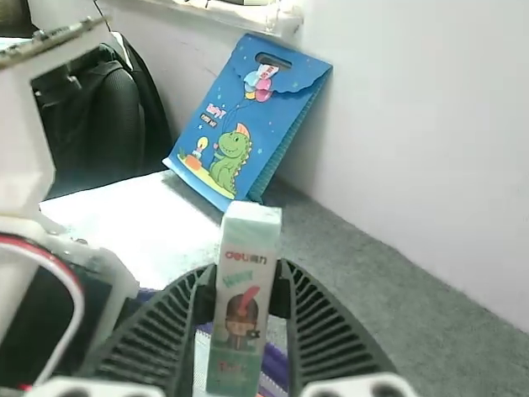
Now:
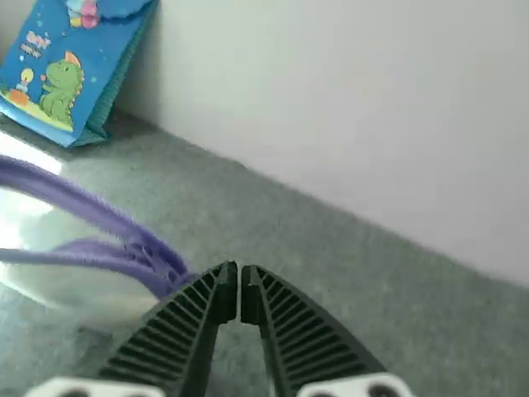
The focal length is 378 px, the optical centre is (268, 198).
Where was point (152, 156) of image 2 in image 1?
[305, 230]
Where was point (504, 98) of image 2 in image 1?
out of view
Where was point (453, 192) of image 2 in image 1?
out of view
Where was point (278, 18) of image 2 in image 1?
[471, 99]
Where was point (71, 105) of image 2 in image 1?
[236, 174]
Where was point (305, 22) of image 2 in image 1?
[508, 104]
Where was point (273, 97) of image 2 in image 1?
[453, 183]
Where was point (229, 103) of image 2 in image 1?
[394, 182]
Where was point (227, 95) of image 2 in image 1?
[394, 174]
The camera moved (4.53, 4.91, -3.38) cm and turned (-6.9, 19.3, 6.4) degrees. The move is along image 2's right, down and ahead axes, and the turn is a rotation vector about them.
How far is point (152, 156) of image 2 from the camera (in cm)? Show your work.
Match in image 1: (305, 230)
Lens distortion: small
With the camera's turn undone = (305, 230) rotated by (6.9, -19.3, -6.4) degrees = (177, 187)
Disparity in y = 187 - 156 = 31 px
Pixels from centre = 187 - 198 = -11 px
Depth = (focal length * move down - pixels from centre * move ahead) / disparity = (378 * 4.91 - (-11) * (-3.38)) / 31 = (1855.98 - 37.18) / 31 = 1818.8 / 31 = 58.7 cm
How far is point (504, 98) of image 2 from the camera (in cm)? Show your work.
Match in image 1: out of view, so can't triangulate
Estimated depth ~ 38.2 cm
